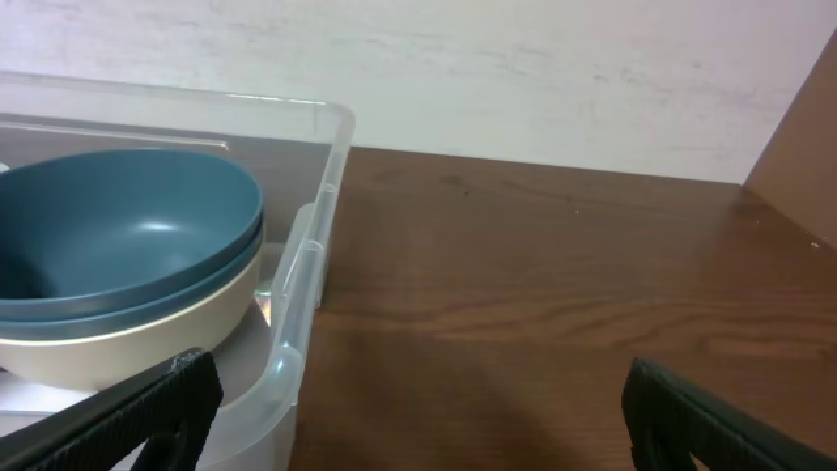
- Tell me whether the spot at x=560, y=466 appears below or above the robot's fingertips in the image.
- Below.
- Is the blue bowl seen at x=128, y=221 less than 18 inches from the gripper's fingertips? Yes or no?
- Yes.
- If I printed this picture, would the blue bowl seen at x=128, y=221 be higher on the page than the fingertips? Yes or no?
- Yes.
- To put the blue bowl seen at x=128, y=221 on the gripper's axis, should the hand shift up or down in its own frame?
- Down.
